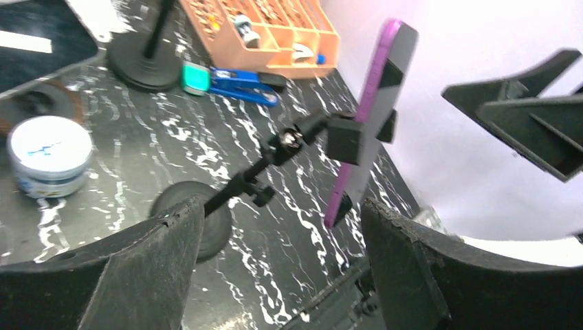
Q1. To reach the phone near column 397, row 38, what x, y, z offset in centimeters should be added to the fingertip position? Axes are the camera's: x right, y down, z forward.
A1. (6.6, -9.1, 1.8)

